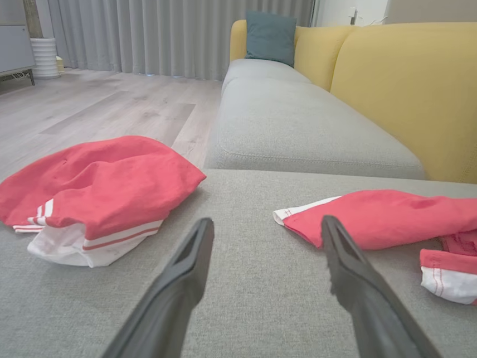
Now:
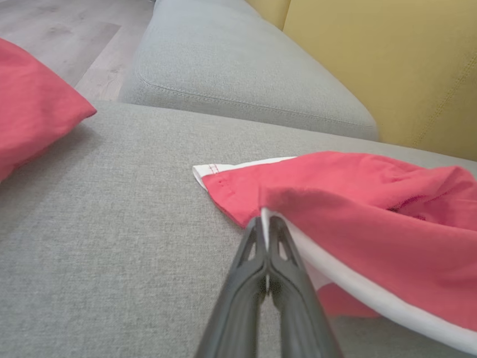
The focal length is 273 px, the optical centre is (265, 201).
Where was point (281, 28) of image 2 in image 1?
[328, 89]
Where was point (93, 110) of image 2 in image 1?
[204, 176]
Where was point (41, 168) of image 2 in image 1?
[179, 212]
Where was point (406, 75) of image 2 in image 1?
[443, 118]
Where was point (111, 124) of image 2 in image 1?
[212, 184]
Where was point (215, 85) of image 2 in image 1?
[276, 147]
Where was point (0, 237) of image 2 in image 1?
[167, 248]
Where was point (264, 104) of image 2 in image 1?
[315, 158]
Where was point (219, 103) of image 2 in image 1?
[280, 161]
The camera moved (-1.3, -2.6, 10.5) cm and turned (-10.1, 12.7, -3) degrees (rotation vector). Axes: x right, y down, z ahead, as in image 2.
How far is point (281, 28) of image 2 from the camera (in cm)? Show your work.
In image 1: (328, 89)
Lens distortion: small
Corrected for the turn = (328, 89) rotated by (10.1, -12.7, 3) degrees = (277, 34)
Parallax in y = 34 - 28 = 6 px, too small to triangulate
Depth ≈ 140.6 cm
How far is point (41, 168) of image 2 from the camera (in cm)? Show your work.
In image 1: (179, 212)
Lens distortion: too large to triangulate
Depth ≈ 18.8 cm
